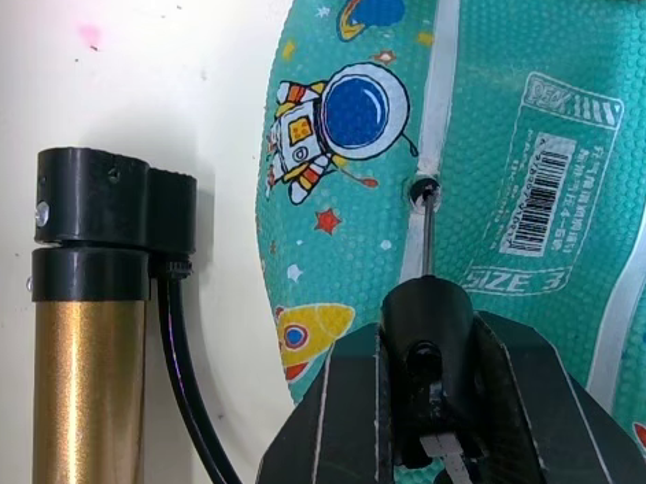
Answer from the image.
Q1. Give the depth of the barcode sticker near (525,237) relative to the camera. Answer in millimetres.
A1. 127mm, roughly.

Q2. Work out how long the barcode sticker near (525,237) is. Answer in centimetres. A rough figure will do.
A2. My estimate is 3cm.

